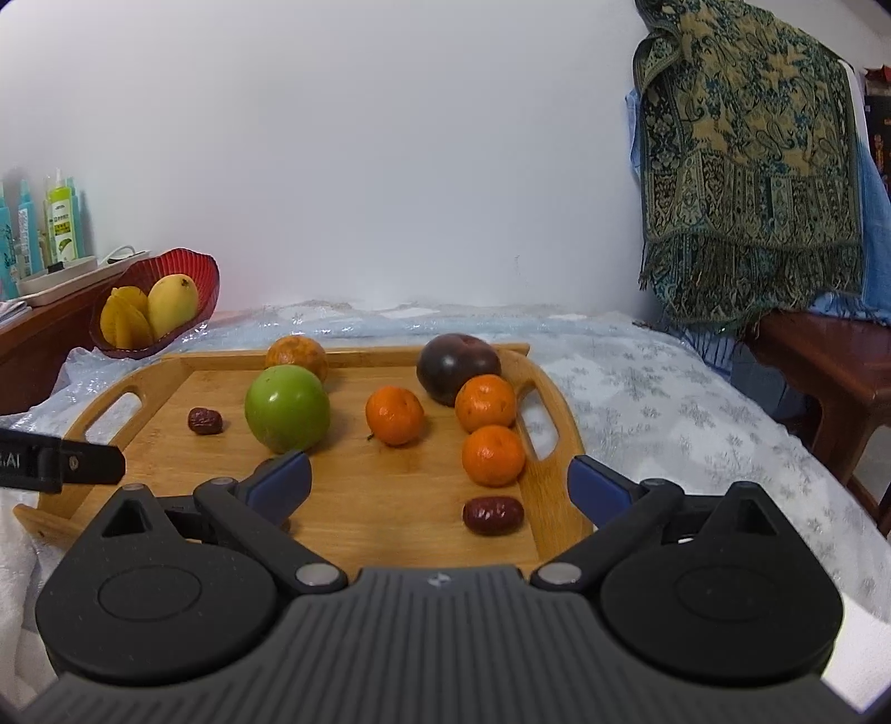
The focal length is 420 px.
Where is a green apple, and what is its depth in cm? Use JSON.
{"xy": [285, 403], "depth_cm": 24.3}
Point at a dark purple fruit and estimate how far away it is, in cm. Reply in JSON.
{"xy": [450, 360], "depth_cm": 30.7}
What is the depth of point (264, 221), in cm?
65.9
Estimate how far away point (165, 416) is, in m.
0.30
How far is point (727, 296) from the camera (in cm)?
55.7
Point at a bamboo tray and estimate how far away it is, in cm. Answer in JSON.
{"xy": [378, 506], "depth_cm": 22.3}
